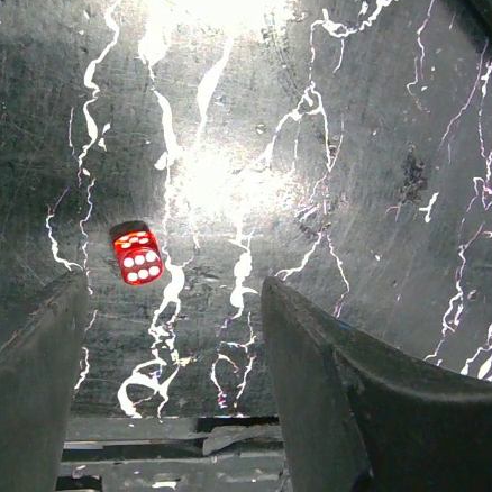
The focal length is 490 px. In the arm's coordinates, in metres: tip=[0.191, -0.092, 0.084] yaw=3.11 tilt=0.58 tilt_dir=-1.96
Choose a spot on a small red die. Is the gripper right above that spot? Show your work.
Small red die: at (136, 244)
Going straight down, the gripper lands at: (137, 215)
Gap right in the image ≈ -0.003 m
Gap up in the image ≈ -0.009 m
Image right, in the arm's axes = (cos(yaw), sin(yaw)) = (cos(3.11), sin(3.11)) = (-1.000, 0.032)
Image up, in the arm's axes = (-sin(yaw), cos(yaw)) = (-0.032, -1.000)
Move = gap right × image right + gap up × image up = -0.003 × (-1.000, 0.032) + (-0.009) × (-0.032, -1.000) = (0.003, 0.009) m
Target = tip + move = (0.191, -0.092) + (0.003, 0.009) = (0.194, -0.083) m
Distance to move = √(0.003² + 0.009²) = 0.009 m
Lined up (within 0.02 m)? 0.009 < 0.02, so yes
